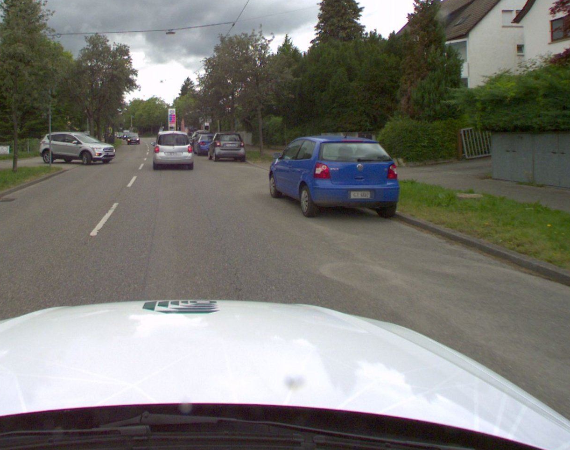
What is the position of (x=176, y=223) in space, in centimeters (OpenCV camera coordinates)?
(-177, 1, 728)

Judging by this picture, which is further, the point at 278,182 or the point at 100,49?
the point at 100,49

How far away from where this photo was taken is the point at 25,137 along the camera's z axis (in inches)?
1300

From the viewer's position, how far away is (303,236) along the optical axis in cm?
685

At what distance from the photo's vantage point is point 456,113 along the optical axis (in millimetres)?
18180

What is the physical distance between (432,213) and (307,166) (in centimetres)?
213

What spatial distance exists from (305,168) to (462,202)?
2.89 m

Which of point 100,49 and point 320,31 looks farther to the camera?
point 320,31

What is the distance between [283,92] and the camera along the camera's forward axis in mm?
25146

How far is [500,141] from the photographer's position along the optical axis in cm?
1320

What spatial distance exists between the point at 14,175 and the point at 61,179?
1742 millimetres

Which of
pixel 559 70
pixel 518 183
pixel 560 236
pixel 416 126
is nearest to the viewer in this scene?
pixel 560 236

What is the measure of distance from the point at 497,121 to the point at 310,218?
6725 mm

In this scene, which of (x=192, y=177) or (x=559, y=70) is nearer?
(x=559, y=70)

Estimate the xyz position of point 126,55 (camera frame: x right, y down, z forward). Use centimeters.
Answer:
(-1456, -1525, 3834)

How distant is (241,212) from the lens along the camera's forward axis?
8.63 meters

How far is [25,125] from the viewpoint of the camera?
1252 inches

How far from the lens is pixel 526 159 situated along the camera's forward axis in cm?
1249

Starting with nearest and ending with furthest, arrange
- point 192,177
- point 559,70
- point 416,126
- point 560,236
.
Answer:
point 560,236
point 559,70
point 192,177
point 416,126

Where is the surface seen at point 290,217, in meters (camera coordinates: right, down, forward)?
(0.02, -0.14, 8.31)

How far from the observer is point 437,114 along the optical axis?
18.1m

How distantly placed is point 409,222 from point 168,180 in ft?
24.0

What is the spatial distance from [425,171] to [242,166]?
7.40 m
